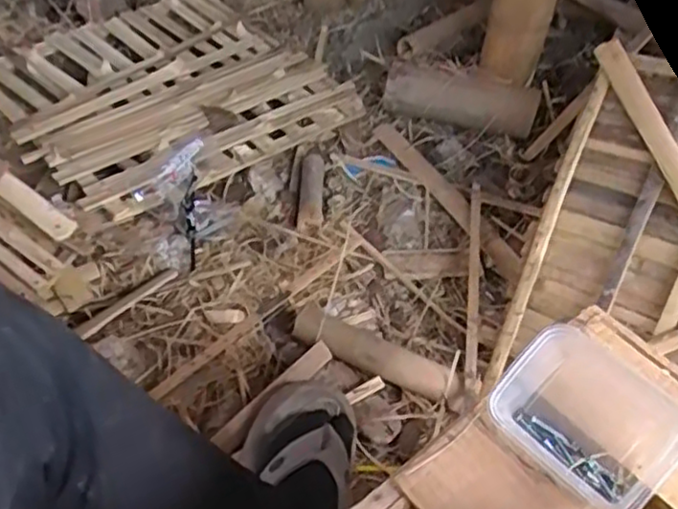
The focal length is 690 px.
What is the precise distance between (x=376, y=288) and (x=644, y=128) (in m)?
0.403

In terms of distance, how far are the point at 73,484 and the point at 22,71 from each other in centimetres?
100.1

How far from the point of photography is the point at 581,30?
1.413 meters

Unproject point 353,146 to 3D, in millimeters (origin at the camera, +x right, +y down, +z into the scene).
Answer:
(26, -185, 1187)

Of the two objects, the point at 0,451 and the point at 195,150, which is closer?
the point at 0,451

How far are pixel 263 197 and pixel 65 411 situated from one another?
2.336ft

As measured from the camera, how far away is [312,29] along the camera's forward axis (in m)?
1.446

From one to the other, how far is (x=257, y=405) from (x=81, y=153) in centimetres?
49.0

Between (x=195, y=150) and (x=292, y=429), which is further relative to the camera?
(x=195, y=150)

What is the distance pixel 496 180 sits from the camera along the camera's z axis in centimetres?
112.2

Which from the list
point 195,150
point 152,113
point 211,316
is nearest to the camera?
point 211,316

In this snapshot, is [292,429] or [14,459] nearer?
[14,459]

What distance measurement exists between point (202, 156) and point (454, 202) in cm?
39.4

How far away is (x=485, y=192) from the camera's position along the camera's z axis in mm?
1082

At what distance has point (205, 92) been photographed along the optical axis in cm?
119.5

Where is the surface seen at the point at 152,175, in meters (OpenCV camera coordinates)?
(-0.265, -0.113, 0.983)

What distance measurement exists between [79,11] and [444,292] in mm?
965

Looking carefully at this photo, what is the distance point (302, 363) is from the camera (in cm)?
84.4

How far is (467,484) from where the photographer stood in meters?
0.428

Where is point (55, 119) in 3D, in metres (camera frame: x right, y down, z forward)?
(-0.446, -0.213, 1.085)

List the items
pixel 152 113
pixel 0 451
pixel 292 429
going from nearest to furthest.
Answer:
pixel 0 451
pixel 292 429
pixel 152 113

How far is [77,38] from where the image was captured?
1.292 metres

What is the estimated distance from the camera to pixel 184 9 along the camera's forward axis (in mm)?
1422
